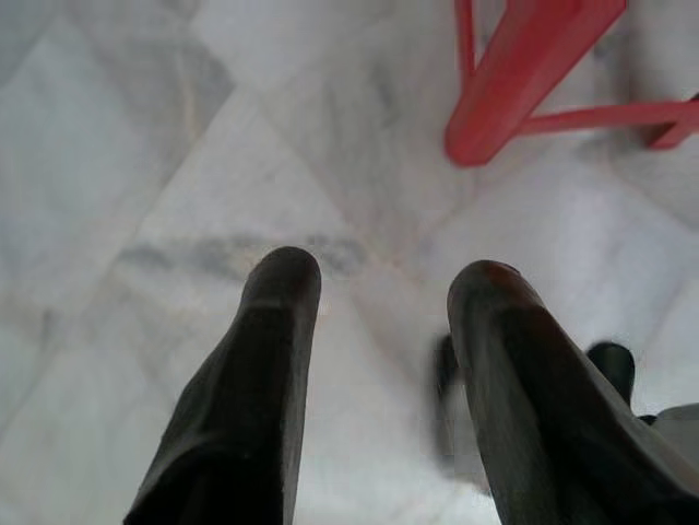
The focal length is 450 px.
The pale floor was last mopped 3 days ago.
[request] What distance is there between the red stool leg located at x=523, y=77 and pixel x=232, y=245 (centimetres)? Format: JSON
[reply] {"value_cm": 45.5}
[request] between pixel x=446, y=475 and pixel x=692, y=107 which is further from camera
Format: JSON
[reply] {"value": "pixel x=446, y=475"}
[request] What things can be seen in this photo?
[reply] Two dark gripper fingers, red legs or bars, a pale marbled floor, dark objects at lower right
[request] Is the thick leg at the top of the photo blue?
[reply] No, the thick leg at the top is red.
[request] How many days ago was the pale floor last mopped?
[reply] 3 days ago
[request] Could you figure out which of pixel x=232, y=245 and the red stool leg located at x=523, y=77 is farther away? Format: JSON
[reply] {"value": "pixel x=232, y=245"}
[request] closest to cam between pixel x=561, y=56 and pixel x=133, y=337? Format: JSON
[reply] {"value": "pixel x=561, y=56"}
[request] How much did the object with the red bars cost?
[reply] Can't tell from the photo
